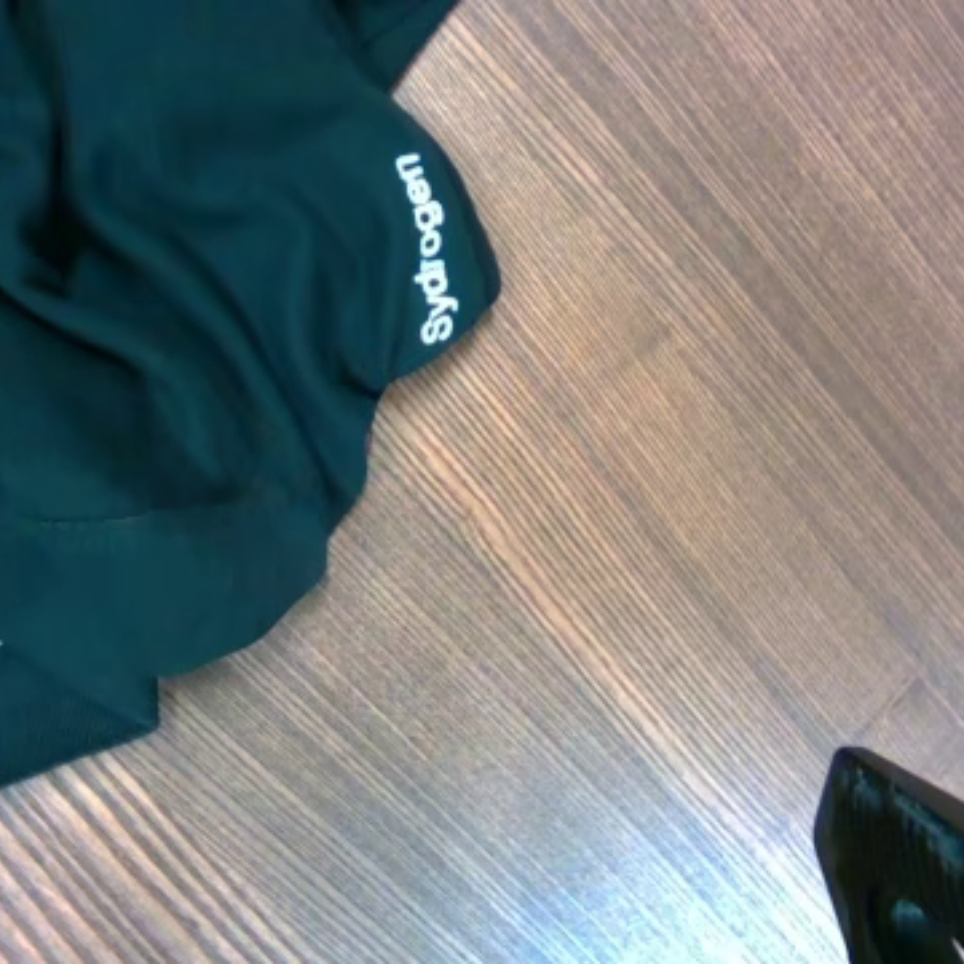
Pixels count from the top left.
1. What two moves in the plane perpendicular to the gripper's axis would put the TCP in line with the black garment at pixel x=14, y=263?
The sideways and vertical offset from the gripper's axis to the black garment at pixel x=14, y=263 is 8.8 cm left and 3.1 cm up.
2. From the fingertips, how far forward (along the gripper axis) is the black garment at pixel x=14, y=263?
Along where the gripper points, the separation between its tips and the black garment at pixel x=14, y=263 is 12.6 cm.
